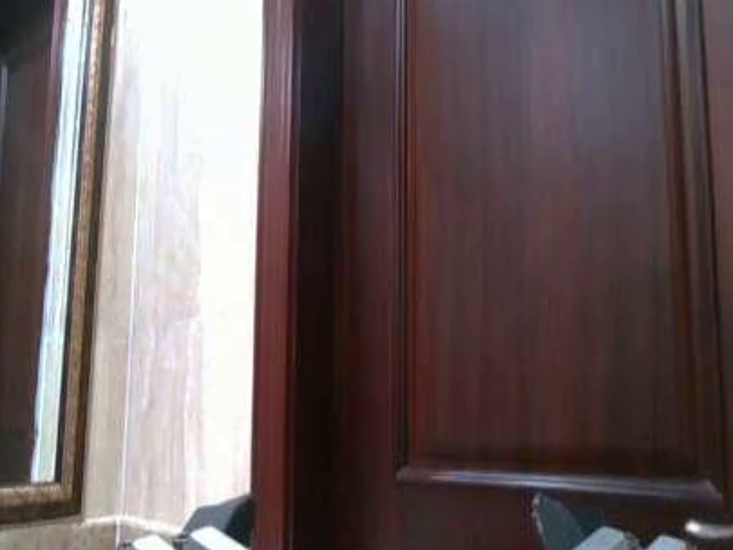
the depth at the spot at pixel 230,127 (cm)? About 106.6 cm
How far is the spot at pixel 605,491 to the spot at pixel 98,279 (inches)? About 35.7 in
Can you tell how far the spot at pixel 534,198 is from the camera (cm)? About 79.5 cm
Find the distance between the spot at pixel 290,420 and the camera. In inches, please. About 34.8 in
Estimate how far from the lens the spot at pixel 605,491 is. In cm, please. About 68.5 cm
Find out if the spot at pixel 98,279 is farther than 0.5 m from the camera Yes
